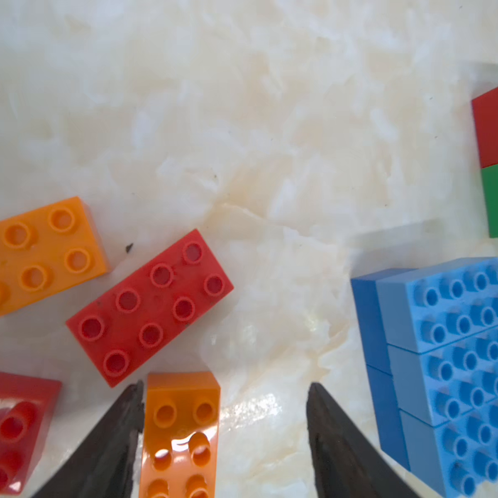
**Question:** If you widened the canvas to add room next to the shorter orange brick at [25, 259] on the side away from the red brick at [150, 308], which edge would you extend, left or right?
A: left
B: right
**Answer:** A: left

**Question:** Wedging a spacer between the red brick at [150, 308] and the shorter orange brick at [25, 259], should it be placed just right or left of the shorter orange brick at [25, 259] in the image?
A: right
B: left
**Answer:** A: right

